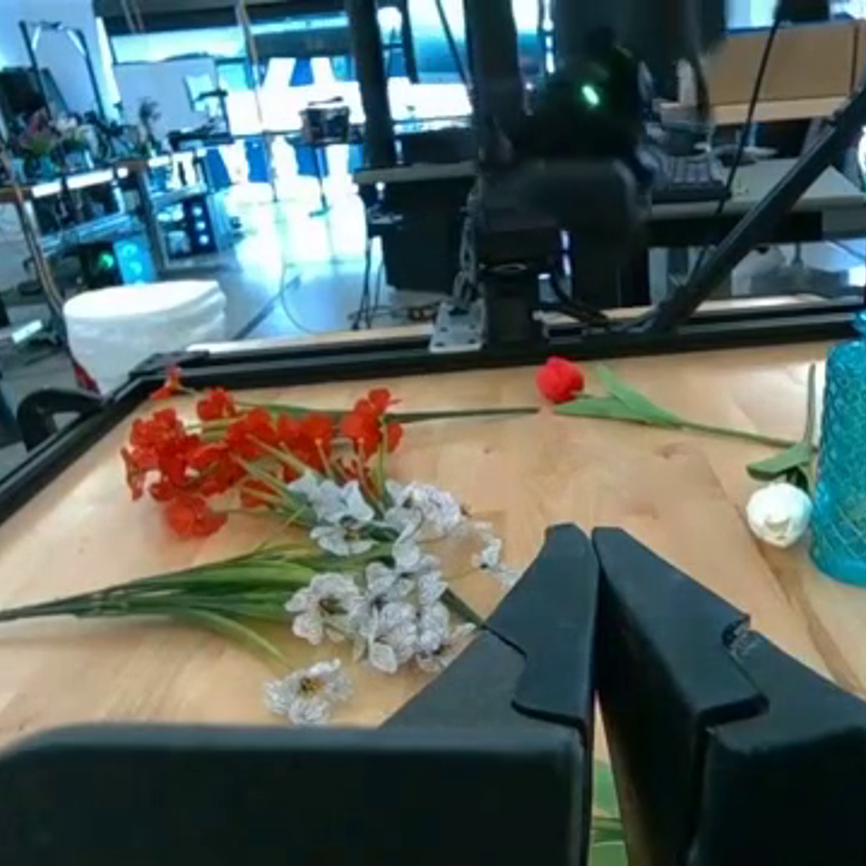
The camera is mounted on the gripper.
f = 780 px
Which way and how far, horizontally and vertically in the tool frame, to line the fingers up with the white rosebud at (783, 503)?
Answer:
Right: 133 millimetres and down: 126 millimetres.
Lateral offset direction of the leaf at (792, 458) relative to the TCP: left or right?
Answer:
Right.
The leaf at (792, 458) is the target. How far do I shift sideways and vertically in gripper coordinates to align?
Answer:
Right: 166 millimetres and down: 131 millimetres.
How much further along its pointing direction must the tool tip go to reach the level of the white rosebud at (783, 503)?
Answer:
Around 300 millimetres.
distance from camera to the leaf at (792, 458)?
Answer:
Around 515 millimetres.
